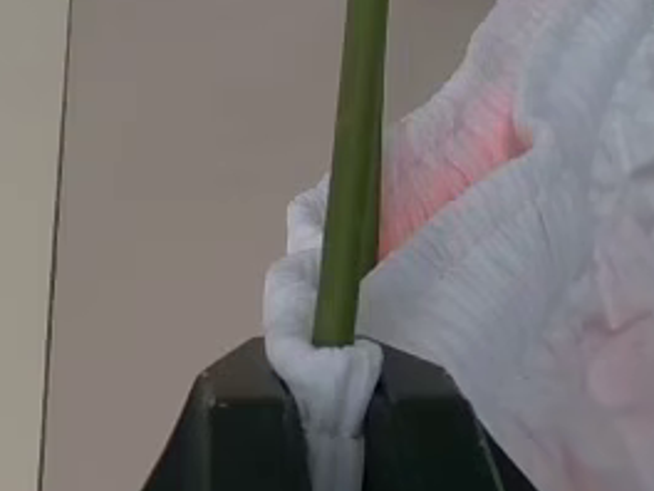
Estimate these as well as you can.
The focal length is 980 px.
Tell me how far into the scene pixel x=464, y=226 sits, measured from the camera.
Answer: Approx. 11.4 cm
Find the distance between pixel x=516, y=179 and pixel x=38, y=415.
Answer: Approx. 22.8 cm
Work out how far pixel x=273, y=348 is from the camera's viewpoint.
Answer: Approx. 8.3 cm
